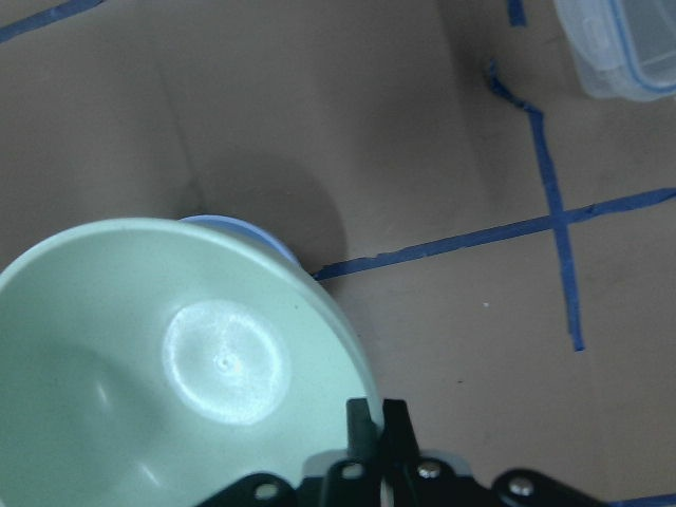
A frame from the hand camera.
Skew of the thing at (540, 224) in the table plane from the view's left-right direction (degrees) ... 15
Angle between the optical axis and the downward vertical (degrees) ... 15
